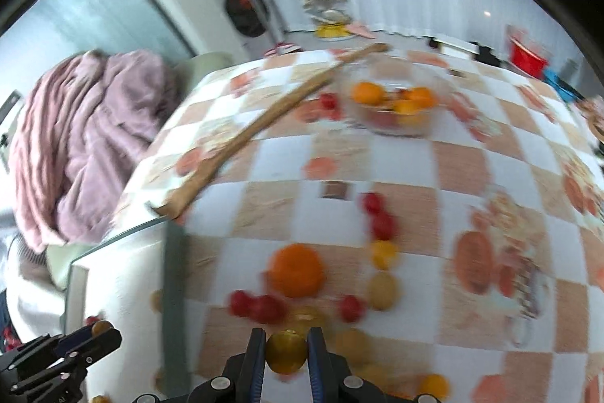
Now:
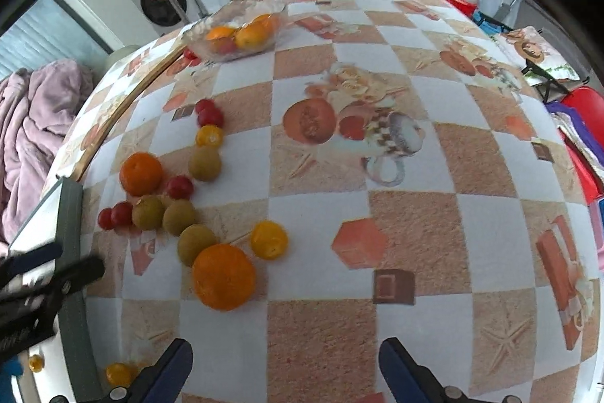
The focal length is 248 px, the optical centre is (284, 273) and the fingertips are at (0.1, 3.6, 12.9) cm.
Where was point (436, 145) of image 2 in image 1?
[553, 305]
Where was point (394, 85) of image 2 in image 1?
[535, 227]
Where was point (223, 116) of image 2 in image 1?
[392, 223]
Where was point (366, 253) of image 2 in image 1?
[491, 401]
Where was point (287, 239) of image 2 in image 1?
[445, 386]
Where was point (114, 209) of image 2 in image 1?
[259, 302]
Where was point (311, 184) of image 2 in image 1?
[470, 338]
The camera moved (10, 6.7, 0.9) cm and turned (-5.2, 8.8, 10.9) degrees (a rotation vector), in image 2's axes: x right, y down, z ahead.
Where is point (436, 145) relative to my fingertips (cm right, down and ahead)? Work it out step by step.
Same point in image 1: (553, 305)
Lens distortion: too large to triangulate
Depth by eye ~ 13.7 cm
Right of the camera ~ 11.0 cm
Down from the camera ~ -9.3 cm
Offset = (right, down, depth) - fingertips = (11.0, -9.3, 13.7) - (0.1, 3.6, 12.9) = (10.9, -12.9, 0.8) cm
Between the fingers? no
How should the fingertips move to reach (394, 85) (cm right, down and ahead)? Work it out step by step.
Same point in image 1: (535, 227)
Lens distortion: too large to triangulate
Depth by eye ~ 15.2 cm
Right of the camera ~ 9.5 cm
Down from the camera ~ -16.3 cm
Offset = (right, down, depth) - fingertips = (9.5, -16.3, 15.2) - (0.1, 3.6, 12.9) = (9.4, -19.9, 2.3) cm
Between the fingers? no
